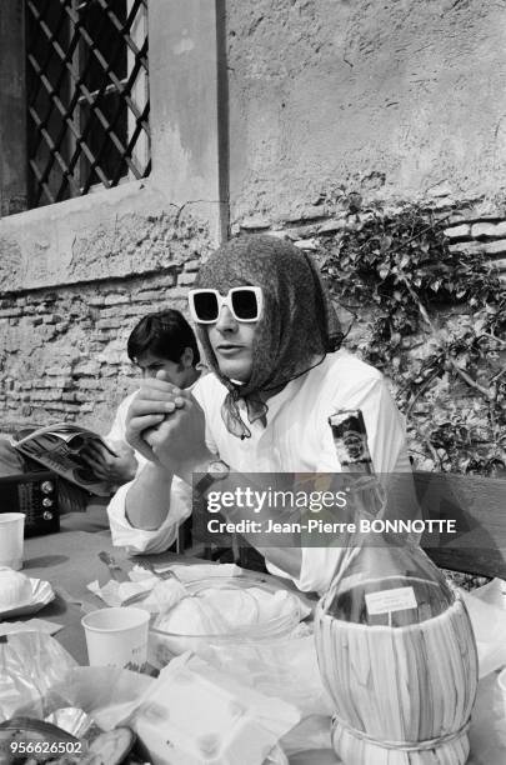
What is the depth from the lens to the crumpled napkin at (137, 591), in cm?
122.5
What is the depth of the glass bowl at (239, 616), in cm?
96.1
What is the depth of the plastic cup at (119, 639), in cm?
90.4
